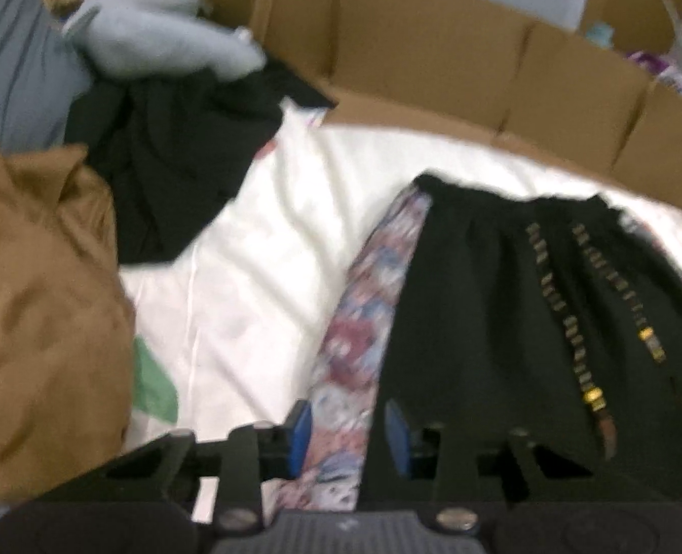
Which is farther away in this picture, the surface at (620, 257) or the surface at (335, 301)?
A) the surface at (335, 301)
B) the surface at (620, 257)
B
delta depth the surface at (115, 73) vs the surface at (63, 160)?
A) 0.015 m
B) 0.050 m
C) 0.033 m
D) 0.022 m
B
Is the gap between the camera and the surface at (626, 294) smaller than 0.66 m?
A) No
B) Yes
B
